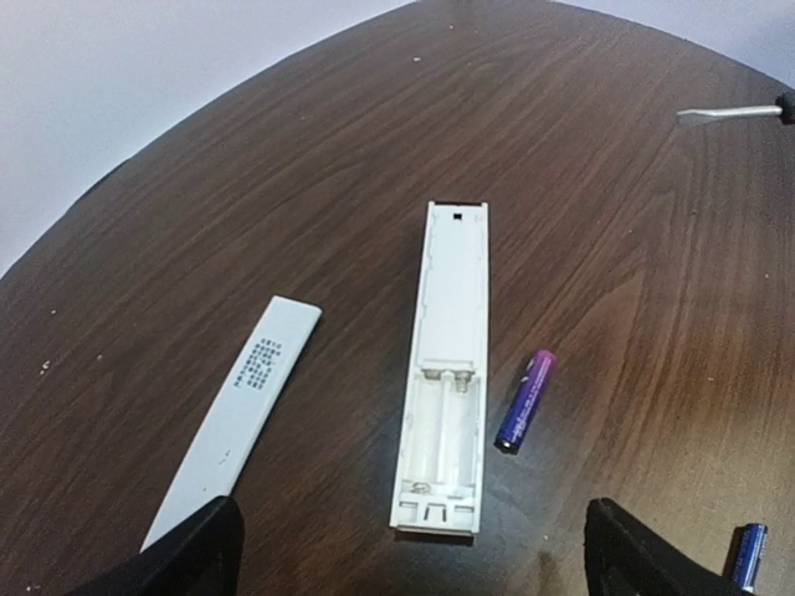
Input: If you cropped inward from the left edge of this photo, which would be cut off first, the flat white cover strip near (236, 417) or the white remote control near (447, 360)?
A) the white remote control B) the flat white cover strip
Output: B
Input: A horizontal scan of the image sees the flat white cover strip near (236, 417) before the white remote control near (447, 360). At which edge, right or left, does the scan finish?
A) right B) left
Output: A
